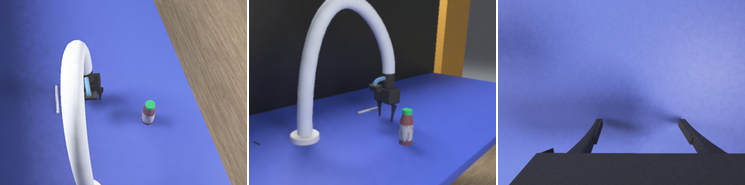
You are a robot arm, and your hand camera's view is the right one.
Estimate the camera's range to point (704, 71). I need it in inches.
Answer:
4.6 inches.
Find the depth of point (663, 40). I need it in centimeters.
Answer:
11.2 centimeters.
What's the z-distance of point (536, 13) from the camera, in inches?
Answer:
4.5 inches.
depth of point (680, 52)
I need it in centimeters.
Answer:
11.4 centimeters.
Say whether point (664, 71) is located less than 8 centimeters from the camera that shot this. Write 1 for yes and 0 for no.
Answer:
0
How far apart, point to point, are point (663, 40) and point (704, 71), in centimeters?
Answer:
4.3 centimeters.
